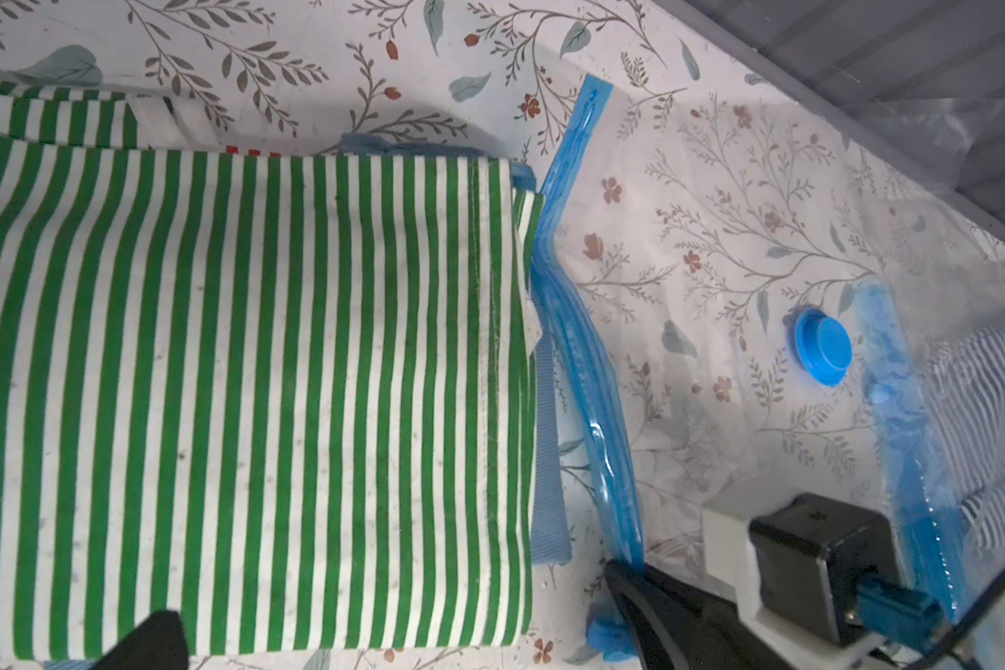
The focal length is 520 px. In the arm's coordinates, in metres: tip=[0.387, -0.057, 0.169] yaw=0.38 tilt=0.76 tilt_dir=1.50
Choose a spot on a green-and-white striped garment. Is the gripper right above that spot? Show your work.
Green-and-white striped garment: pixel (95, 380)
Where the gripper would land: (328, 547)
Gap right in the image ≈ -0.078 m
Gap up in the image ≈ 0.054 m
Image right, in the arm's axes = (cos(yaw), sin(yaw)) = (cos(0.38), sin(0.38)) = (0.929, 0.371)
Image up, in the arm's axes = (-sin(yaw), cos(yaw)) = (-0.371, 0.929)
Move = gap right * image right + gap up * image up = -0.078 * (0.929, 0.371) + 0.054 * (-0.371, 0.929) = (-0.092, 0.021) m
Target = tip + move = (0.387, -0.057) + (-0.092, 0.021) = (0.295, -0.036) m
Distance to move = sqrt((-0.092)^2 + 0.021^2) = 0.094 m
Lined up (within 0.02 m)? 0.094 >= 0.02, so no
